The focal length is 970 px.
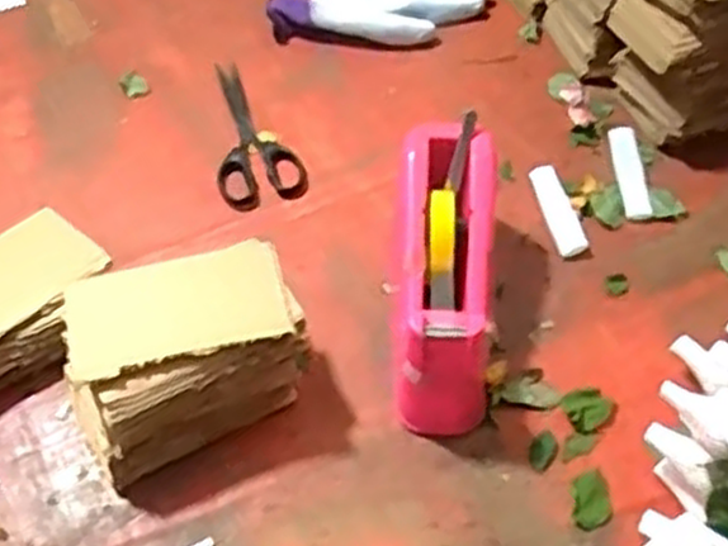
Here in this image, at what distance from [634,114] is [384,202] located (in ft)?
0.794

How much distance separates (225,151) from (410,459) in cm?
31.7

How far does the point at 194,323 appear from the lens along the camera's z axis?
614 mm

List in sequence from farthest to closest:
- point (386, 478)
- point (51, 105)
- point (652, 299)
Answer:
point (51, 105), point (652, 299), point (386, 478)

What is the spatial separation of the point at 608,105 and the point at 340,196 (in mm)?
257

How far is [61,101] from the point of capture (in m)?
0.847

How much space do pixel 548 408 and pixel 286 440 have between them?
186 millimetres

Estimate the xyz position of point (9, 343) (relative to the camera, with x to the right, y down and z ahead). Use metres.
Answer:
(-0.246, 0.049, 0.669)

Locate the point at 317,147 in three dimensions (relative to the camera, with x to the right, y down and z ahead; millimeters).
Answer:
(-40, -107, 826)

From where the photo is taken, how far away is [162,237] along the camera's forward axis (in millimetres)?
766

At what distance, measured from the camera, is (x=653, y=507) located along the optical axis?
2.116 ft

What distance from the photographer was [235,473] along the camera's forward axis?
2.153 ft

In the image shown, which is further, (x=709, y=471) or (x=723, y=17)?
(x=723, y=17)

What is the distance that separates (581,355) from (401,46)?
34.5 cm

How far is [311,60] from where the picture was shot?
2.922 ft

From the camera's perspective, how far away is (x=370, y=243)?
0.766 meters

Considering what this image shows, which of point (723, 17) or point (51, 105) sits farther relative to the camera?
point (51, 105)

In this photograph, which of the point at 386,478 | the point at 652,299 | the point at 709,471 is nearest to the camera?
the point at 709,471

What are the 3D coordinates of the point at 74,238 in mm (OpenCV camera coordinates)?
(-211, -25, 702)

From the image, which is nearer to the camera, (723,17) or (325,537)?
(325,537)

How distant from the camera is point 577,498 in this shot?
648 mm

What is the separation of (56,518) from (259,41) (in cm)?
47.6

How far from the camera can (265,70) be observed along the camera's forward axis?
880mm
